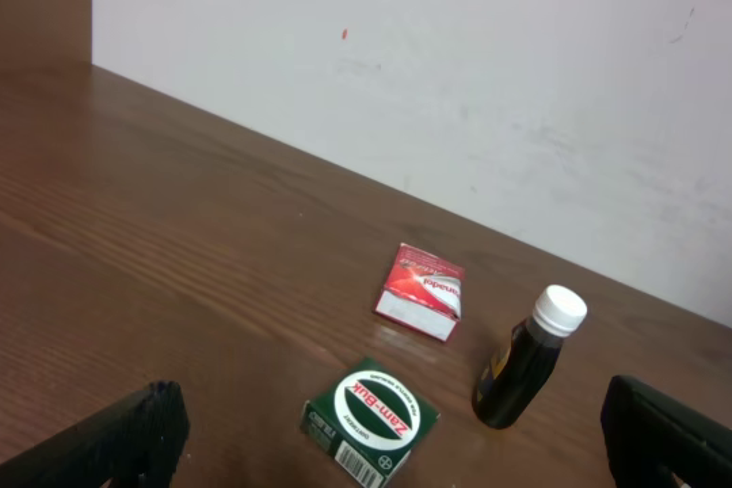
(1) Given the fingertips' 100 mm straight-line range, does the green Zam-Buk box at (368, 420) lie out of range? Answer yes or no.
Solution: Yes
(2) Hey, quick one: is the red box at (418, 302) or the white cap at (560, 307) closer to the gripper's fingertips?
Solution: white cap
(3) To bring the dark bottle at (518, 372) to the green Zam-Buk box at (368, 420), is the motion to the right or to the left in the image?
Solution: left
